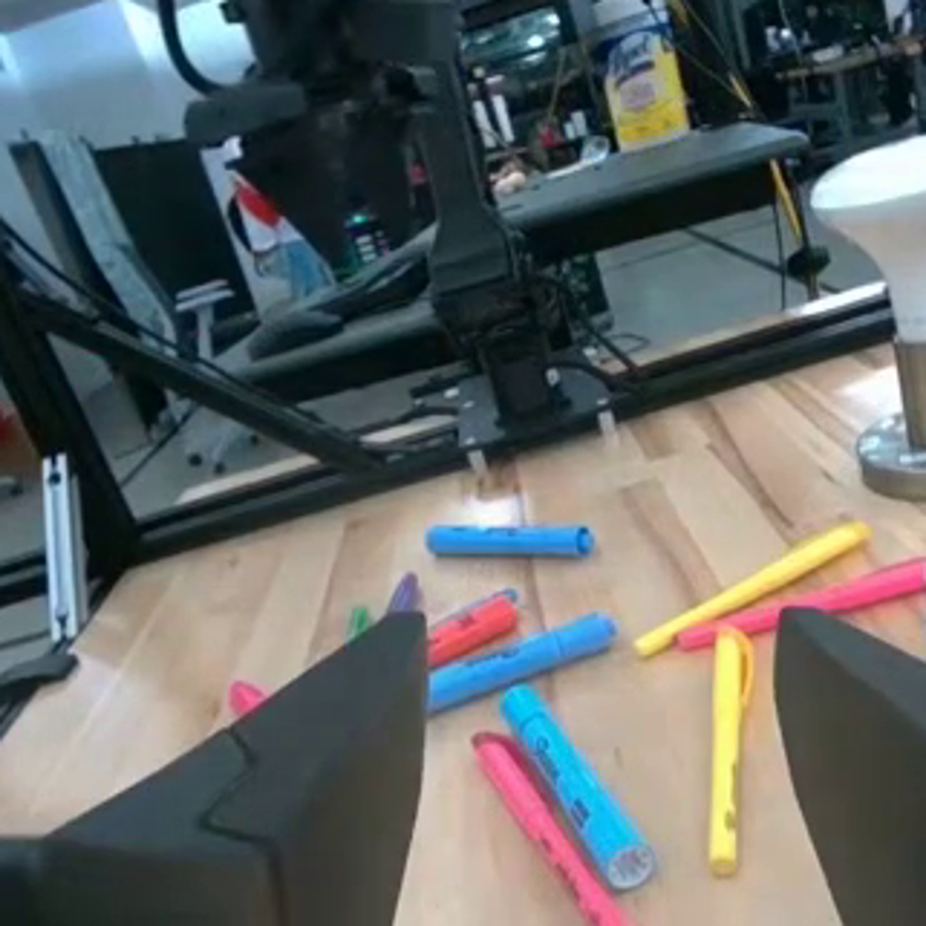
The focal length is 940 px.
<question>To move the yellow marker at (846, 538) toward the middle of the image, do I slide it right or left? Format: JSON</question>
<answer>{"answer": "left"}</answer>
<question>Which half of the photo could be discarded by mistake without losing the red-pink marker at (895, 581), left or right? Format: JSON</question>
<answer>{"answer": "left"}</answer>
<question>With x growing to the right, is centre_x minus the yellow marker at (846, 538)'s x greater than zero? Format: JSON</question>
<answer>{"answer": "no"}</answer>
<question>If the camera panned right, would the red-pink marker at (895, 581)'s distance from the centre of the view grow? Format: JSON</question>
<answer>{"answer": "no"}</answer>
